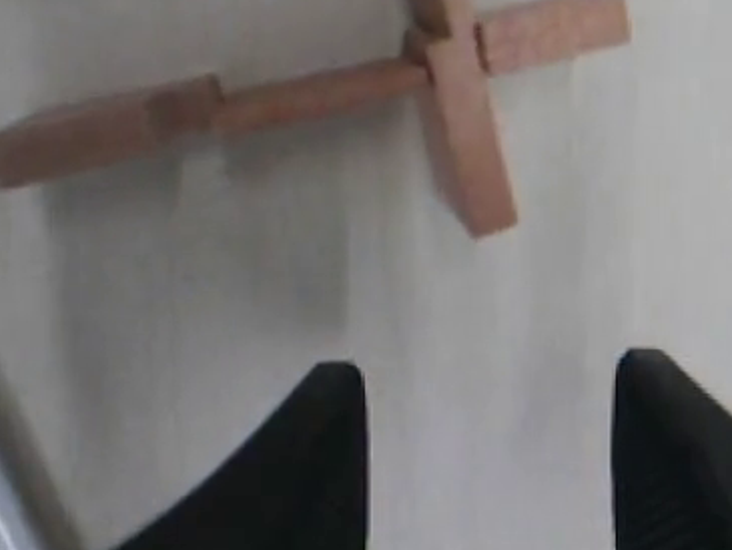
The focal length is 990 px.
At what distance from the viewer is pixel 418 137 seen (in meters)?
0.14

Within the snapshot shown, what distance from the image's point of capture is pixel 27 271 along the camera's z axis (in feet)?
0.47

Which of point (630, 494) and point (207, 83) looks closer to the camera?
point (630, 494)

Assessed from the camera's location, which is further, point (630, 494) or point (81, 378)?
point (81, 378)

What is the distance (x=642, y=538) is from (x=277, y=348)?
64 mm

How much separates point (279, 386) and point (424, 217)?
0.109 ft

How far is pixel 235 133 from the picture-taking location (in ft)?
0.46

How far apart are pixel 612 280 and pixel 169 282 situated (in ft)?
0.22

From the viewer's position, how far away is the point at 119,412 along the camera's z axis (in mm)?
150

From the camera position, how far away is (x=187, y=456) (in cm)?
15.3

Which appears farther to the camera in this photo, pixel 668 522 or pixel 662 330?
pixel 662 330

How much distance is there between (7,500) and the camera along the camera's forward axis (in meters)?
0.15

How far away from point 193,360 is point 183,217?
2.2cm

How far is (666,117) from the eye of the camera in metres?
0.14

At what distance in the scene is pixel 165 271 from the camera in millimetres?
145

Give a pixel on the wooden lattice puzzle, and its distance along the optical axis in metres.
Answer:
[424, 37], 0.127 metres

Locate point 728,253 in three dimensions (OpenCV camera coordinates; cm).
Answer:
(5.8, -0.3, 15.3)

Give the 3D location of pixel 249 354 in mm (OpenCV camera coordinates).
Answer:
(-17, 12, 150)
